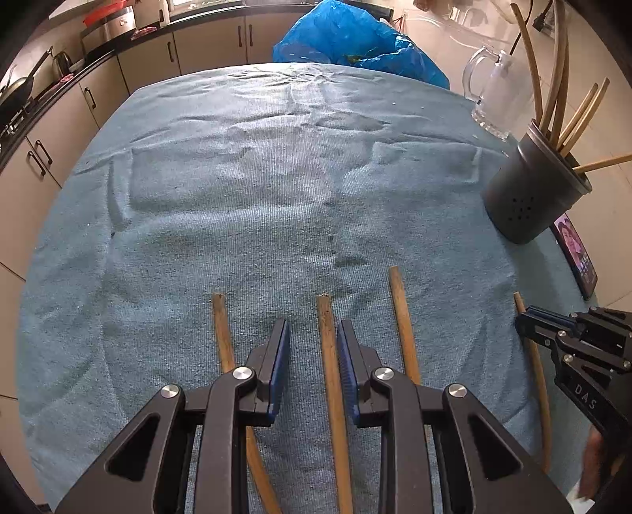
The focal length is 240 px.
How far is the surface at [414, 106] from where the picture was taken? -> 26.3 cm
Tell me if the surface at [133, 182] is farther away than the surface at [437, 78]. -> no
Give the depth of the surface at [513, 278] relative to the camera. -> 16.0 cm
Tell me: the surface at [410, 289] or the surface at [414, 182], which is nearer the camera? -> the surface at [410, 289]
